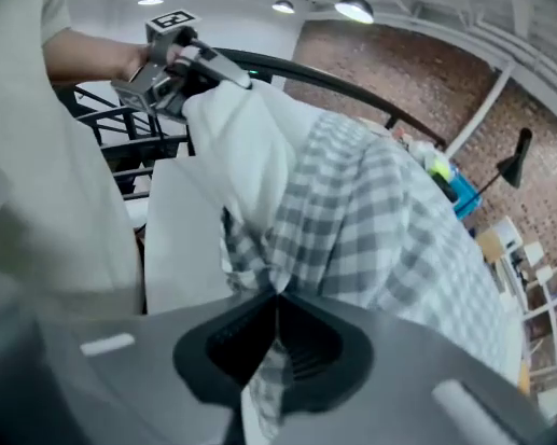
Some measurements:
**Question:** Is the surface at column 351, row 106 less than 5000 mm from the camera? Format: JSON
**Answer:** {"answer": true}

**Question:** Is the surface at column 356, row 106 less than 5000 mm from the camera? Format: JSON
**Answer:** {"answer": true}

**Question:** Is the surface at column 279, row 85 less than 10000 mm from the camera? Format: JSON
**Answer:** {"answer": true}

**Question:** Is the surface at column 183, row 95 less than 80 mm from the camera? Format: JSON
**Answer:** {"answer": false}

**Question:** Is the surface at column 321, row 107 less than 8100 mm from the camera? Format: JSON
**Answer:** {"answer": true}

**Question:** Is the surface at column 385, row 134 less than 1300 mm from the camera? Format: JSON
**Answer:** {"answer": true}

